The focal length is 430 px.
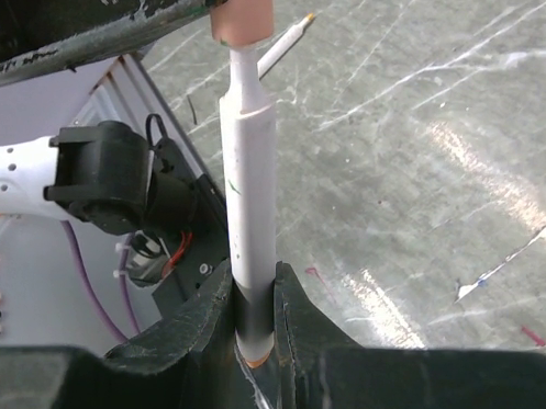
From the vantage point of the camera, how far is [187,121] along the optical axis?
52.2 centimetres

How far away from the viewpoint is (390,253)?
1.130ft

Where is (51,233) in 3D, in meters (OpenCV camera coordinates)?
(-0.318, 0.041, 0.613)

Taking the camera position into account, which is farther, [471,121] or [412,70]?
[412,70]

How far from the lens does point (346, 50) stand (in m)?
0.422

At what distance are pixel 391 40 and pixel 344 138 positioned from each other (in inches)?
3.94

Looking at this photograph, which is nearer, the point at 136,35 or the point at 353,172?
the point at 136,35

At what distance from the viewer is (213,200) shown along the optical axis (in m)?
0.454

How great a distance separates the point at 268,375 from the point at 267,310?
26.1 centimetres

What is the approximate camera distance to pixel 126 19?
8.9 cm

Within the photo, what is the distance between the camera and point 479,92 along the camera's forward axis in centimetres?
34.2

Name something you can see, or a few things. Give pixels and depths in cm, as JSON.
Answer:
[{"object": "white pen", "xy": [246, 178], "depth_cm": 10.5}, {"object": "pale orange cap", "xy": [241, 8], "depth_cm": 8.0}]

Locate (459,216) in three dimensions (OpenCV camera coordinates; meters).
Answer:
(0.140, 0.009, 0.324)

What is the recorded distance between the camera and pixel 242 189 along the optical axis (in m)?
0.107

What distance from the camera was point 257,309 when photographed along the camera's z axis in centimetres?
13.1

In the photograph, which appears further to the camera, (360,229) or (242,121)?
(360,229)

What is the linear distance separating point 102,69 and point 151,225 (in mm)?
339

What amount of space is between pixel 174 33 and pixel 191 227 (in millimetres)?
289
